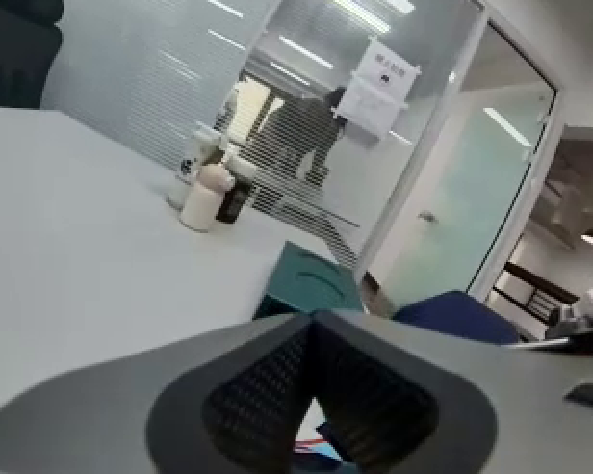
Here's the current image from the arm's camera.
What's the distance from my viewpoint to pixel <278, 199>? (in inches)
59.4
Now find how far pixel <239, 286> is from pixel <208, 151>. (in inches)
11.2
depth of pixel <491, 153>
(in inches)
68.0
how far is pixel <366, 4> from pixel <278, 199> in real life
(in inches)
45.7
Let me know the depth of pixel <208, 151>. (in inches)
22.4
